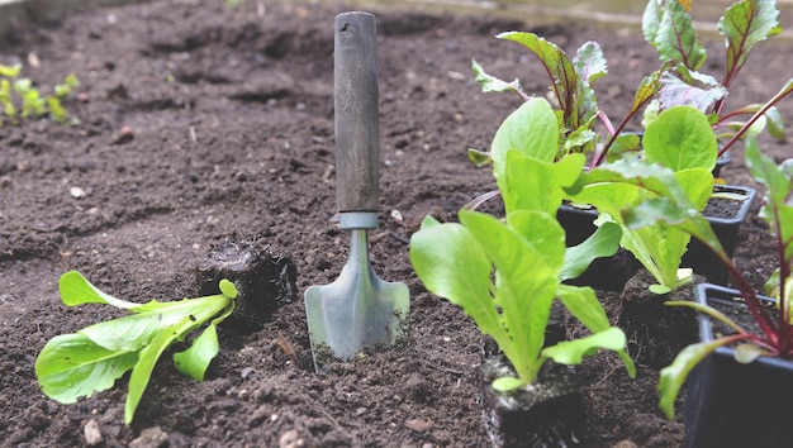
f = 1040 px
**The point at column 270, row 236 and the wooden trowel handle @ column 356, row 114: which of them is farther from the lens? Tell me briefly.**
The point at column 270, row 236, it's more distant.

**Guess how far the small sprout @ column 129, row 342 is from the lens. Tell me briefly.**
Roughly 66.2 centimetres.

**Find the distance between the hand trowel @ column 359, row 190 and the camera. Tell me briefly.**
70.1 centimetres or so.

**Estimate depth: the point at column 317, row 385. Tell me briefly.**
About 66.9 centimetres.

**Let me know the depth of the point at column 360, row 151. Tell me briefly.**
Its depth is about 70.4 centimetres.

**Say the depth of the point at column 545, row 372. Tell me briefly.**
62.0 centimetres, roughly.

